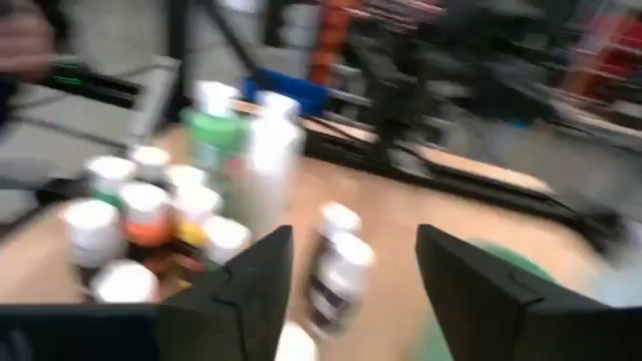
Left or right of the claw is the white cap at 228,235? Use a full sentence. To reach the white cap at 228,235, the hand has to go left.
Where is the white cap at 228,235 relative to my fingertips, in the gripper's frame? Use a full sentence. In the gripper frame, the offset from the fingertips to the white cap at 228,235 is 7.9 cm to the left, 6.1 cm down and 11.0 cm forward.
